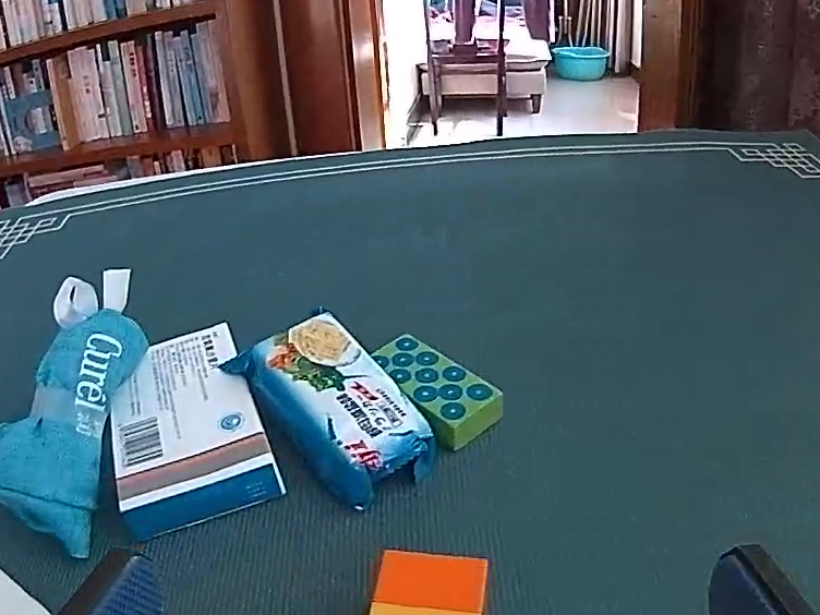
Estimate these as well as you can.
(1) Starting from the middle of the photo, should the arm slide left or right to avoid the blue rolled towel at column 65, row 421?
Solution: Right.
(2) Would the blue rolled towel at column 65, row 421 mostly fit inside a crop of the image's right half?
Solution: No.
